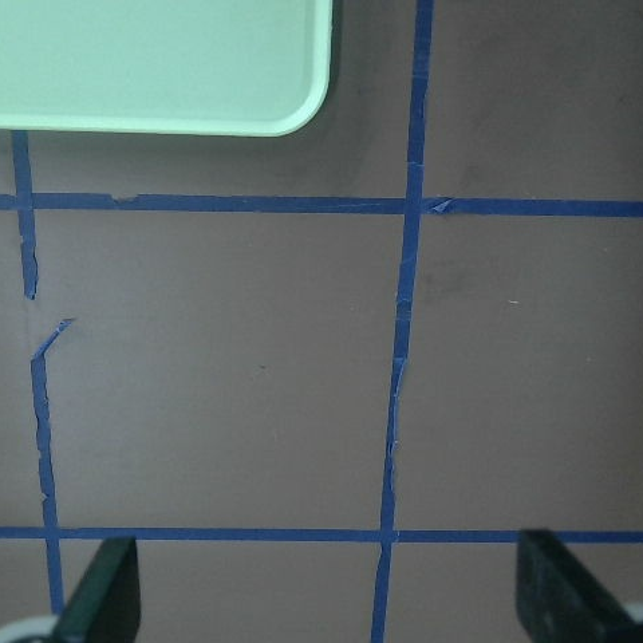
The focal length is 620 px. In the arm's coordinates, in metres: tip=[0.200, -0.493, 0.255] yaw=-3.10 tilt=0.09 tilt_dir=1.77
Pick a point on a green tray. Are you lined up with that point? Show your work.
Green tray: pixel (237, 67)
Spot straight below the gripper: (292, 333)
Gap right in the picture ≈ -0.030 m
Gap up in the picture ≈ 0.165 m
Picture right, in the arm's axes = (cos(yaw), sin(yaw)) = (cos(-3.10), sin(-3.10)) = (-0.999, -0.042)
Picture up, in the arm's axes = (-sin(yaw), cos(yaw)) = (0.042, -0.999)
Move = gap right × picture right + gap up × picture up = -0.030 × (-0.999, -0.042) + 0.165 × (0.042, -0.999) = (0.037, -0.164) m
New position = tip + move = (0.200, -0.493) + (0.037, -0.164) = (0.237, -0.657) m
Distance to move = √(0.037² + (-0.164)²) = 0.168 m
Lined up (within 0.02 m)? 0.168 ≥ 0.02, so no
